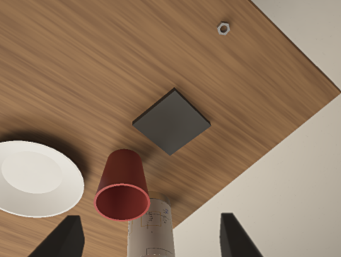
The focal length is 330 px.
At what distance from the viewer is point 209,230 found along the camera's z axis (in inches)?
65.91

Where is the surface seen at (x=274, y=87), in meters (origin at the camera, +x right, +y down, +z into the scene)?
(0.135, -0.053, 0.432)

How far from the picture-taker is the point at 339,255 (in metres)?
1.90

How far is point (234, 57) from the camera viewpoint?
40.5cm

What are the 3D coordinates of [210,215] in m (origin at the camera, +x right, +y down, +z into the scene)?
(0.195, 0.423, 1.605)

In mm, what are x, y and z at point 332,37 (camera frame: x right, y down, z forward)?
(536, -298, 1109)

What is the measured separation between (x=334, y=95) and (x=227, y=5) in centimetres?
19.9

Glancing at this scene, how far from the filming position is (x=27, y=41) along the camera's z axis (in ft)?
1.23

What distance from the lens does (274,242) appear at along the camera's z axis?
70.05 inches

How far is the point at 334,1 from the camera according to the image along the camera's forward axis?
1.04 m

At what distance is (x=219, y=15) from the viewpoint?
1.225ft

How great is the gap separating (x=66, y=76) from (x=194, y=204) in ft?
0.96

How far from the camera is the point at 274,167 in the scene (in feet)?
4.74

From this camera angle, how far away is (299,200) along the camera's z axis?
1.58 metres
